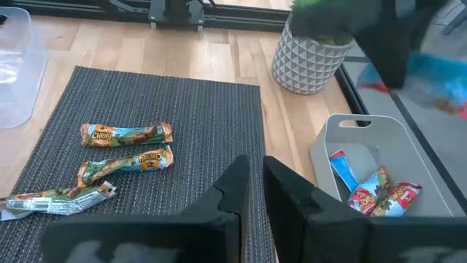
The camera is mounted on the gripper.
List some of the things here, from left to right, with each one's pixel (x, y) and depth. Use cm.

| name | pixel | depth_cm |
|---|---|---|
| clear plastic container | [23, 60] | 36.8 |
| dark gray placemat | [213, 123] | 42.8 |
| white patterned plant pot | [301, 65] | 43.9 |
| gray plastic bin | [385, 142] | 40.8 |

